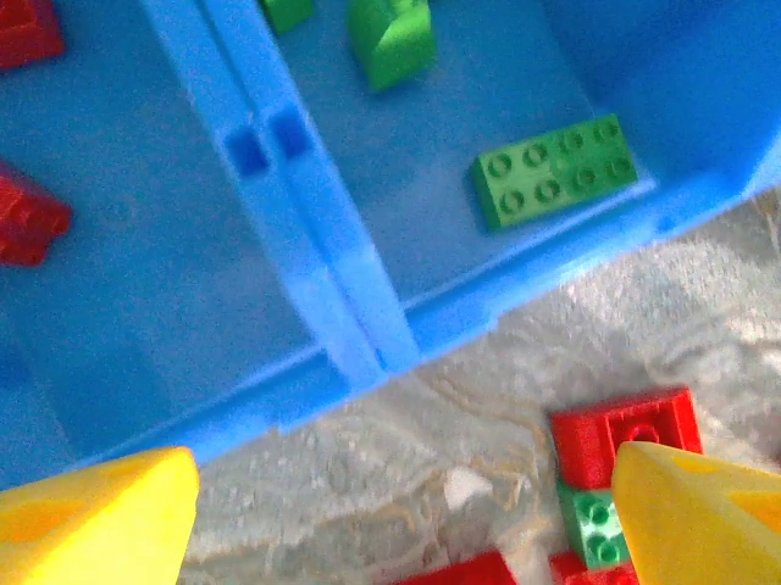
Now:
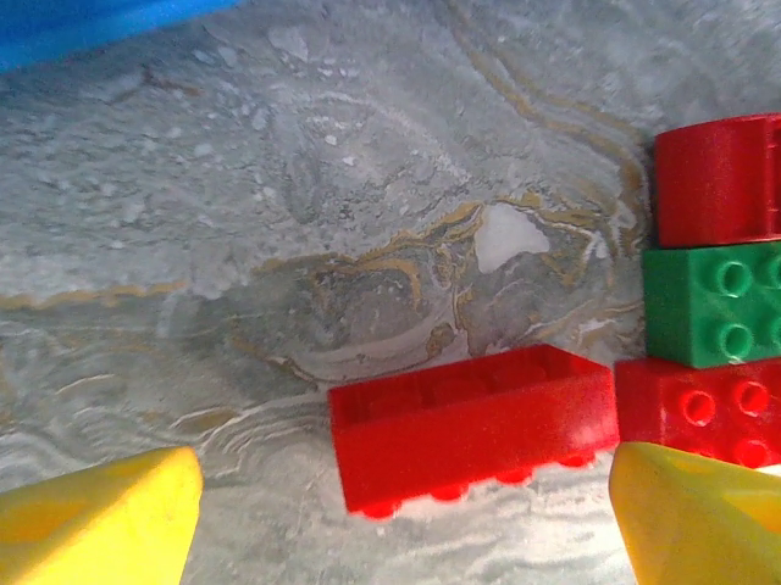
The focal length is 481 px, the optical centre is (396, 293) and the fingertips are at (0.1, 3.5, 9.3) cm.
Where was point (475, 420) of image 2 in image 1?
out of view
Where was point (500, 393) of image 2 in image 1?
out of view
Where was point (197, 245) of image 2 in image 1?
[283, 515]
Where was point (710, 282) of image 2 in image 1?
[590, 516]
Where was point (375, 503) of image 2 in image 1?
out of view
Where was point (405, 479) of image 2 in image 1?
out of view
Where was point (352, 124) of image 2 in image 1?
[363, 434]
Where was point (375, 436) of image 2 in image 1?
out of view
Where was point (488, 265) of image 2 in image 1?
[454, 504]
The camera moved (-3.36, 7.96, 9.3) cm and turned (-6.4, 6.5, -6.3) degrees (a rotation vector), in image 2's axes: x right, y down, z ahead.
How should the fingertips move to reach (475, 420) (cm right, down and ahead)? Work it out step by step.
Same point in image 1: out of view, so can't triangulate
Depth by eye: about 10.3 cm
Right of the camera = (x - centre x) * depth / focal length = (475 - 396) * 10.3 / 481 = 1.7 cm
Down from the camera = (y - centre y) * depth / focal length = (420 - 293) * 10.3 / 481 = 2.7 cm
From the fingertips = (right, down, depth) - fingertips = (1.7, 2.7, 10.3) - (0.1, 3.5, 9.3) = (1.6, -0.8, 1.0) cm
Is that point where the fingertips would close? maybe
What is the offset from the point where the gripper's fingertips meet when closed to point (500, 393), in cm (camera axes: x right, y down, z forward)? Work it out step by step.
Same point in image 1: out of view, so can't triangulate
Depth by eye: about 10.6 cm
Right of the camera = (x - centre x) * depth / focal length = (500 - 396) * 10.6 / 481 = 2.3 cm
Down from the camera = (y - centre y) * depth / focal length = (393 - 293) * 10.6 / 481 = 2.2 cm
From the fingertips = (right, down, depth) - fingertips = (2.3, 2.2, 10.6) - (0.1, 3.5, 9.3) = (2.2, -1.3, 1.3) cm
Is that point where the fingertips would close? no
